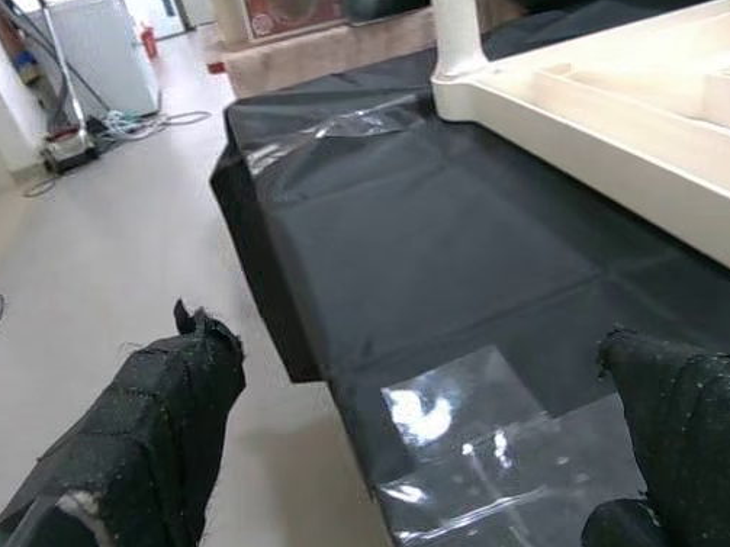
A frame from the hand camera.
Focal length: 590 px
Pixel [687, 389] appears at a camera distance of 3.1 inches.
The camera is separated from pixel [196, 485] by 3.3 inches.
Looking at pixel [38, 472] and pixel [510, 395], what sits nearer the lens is pixel [38, 472].
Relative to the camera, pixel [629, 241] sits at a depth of 12.7 inches.
